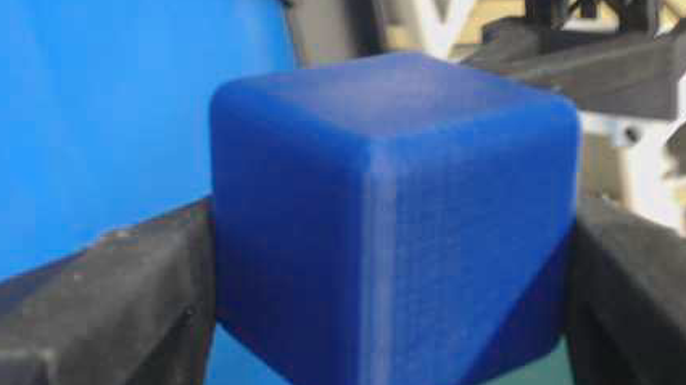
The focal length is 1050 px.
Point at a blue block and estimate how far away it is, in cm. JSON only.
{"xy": [393, 189], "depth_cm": 11.4}
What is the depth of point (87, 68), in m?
0.541
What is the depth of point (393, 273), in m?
0.118
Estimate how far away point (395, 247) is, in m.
0.117
